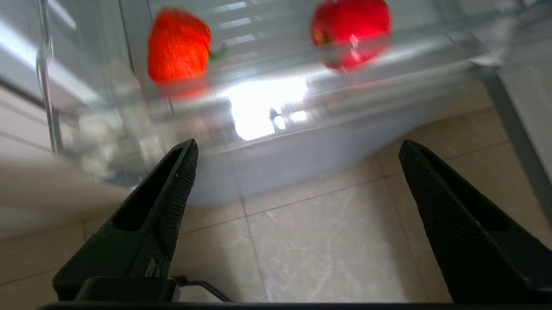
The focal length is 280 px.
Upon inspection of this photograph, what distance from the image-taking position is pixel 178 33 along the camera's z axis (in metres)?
0.27

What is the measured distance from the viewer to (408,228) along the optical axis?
1.17 metres

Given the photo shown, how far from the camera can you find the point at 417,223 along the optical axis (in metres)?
1.18

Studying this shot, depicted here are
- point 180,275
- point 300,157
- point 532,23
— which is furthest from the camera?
point 180,275

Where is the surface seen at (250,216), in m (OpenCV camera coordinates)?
(-0.104, 0.249, 1.153)

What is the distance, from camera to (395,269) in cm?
112.9

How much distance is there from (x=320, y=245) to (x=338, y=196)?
0.22 meters

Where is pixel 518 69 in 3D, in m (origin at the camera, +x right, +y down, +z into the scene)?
(0.308, -0.111, 0.352)

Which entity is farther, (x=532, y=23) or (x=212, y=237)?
(x=212, y=237)

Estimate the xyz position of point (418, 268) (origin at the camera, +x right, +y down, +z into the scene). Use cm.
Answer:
(58.3, 45.9, 113.4)

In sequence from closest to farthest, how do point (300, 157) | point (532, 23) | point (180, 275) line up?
point (532, 23), point (300, 157), point (180, 275)

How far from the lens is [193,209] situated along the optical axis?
3.752 ft

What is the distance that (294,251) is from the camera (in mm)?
1132

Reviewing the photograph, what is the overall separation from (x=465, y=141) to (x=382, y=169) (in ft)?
1.42

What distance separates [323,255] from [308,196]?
9.58 inches

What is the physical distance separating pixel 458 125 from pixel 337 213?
724 mm

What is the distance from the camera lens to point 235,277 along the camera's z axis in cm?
109.6

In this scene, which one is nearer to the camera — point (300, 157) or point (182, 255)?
point (300, 157)

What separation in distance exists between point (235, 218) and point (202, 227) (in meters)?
0.14

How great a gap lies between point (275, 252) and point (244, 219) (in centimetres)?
18.3

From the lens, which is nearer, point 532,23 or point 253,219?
point 532,23

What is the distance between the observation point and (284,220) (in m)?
1.16

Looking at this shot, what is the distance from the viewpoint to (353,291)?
3.605ft
